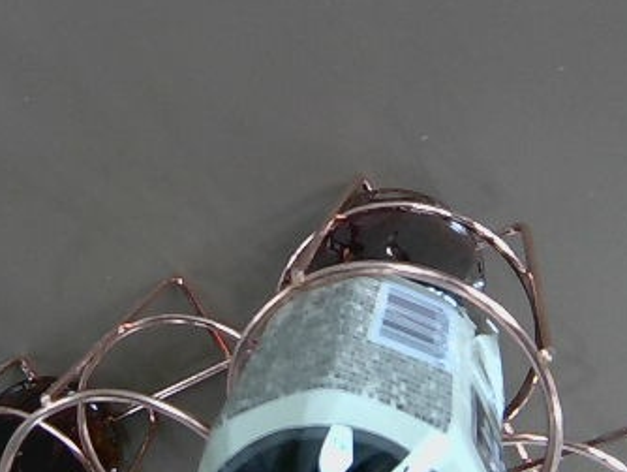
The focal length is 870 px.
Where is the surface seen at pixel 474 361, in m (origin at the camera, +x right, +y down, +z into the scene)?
(0.038, 0.030, 0.217)

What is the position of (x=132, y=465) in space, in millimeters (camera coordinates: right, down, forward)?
(-81, 102, 391)

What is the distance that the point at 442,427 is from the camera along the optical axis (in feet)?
0.574

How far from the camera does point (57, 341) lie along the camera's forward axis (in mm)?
374

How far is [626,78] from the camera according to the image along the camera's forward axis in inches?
12.23

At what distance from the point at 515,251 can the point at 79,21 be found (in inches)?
7.35

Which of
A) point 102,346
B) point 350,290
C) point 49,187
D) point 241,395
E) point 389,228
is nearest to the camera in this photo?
point 241,395

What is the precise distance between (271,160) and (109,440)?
0.142 metres

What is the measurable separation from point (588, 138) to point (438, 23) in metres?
0.068

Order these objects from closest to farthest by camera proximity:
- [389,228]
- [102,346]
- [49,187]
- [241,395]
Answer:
[241,395] < [389,228] < [49,187] < [102,346]

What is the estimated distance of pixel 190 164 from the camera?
0.336m

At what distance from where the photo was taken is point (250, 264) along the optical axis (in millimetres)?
351

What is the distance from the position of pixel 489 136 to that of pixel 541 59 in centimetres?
3.3

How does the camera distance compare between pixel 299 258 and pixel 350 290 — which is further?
pixel 299 258

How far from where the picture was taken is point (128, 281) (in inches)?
14.16

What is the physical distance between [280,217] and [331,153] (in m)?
0.033

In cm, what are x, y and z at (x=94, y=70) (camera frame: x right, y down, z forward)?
(-8.4, -6.3, 32.4)

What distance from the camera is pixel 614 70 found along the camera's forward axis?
310mm

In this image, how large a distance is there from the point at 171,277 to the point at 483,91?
0.144 m

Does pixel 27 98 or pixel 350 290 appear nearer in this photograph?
pixel 350 290

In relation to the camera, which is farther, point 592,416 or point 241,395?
point 592,416

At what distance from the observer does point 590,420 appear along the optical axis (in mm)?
366

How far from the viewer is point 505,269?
13.48 inches
